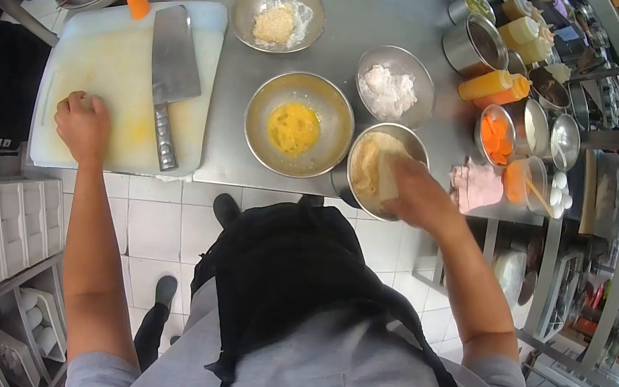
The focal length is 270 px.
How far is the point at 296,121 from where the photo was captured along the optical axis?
0.47m

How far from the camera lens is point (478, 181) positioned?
57.0 cm

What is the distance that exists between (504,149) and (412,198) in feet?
1.43

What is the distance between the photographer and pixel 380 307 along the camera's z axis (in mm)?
288

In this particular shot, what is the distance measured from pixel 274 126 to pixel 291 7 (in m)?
0.25

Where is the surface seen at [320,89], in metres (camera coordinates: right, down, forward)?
(0.019, -0.180, 0.448)

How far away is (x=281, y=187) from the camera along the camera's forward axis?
0.49 m

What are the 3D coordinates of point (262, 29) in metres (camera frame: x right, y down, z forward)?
(-0.088, -0.312, 0.444)

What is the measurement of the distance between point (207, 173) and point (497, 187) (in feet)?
2.24

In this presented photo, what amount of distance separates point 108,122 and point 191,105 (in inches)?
5.86

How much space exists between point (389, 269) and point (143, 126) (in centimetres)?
150.2

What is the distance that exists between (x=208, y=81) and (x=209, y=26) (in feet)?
0.39

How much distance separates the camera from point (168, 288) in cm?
121.9

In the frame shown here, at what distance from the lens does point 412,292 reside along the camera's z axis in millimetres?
1591

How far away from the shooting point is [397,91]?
501mm

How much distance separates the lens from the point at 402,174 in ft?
1.30

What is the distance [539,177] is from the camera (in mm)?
612

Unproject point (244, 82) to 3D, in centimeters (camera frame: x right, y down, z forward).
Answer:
(-12.2, -20.9, 47.3)
